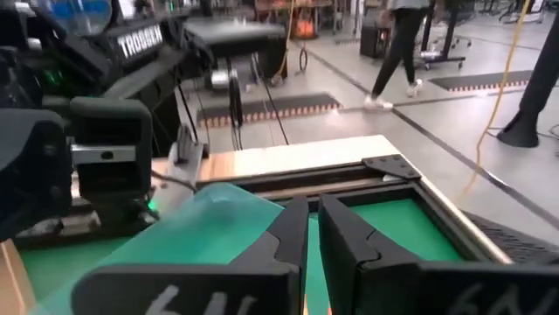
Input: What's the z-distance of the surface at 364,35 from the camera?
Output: around 4.23 m
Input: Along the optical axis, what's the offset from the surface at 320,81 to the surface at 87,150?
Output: around -3.43 m
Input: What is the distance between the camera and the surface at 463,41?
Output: around 4.34 m
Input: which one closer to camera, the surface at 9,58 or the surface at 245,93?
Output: the surface at 9,58
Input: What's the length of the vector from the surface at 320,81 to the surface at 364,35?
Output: around 1.33 m
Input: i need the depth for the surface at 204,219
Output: around 0.29 m
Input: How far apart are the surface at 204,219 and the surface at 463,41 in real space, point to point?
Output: around 5.31 m
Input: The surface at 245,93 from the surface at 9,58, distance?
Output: around 3.22 m
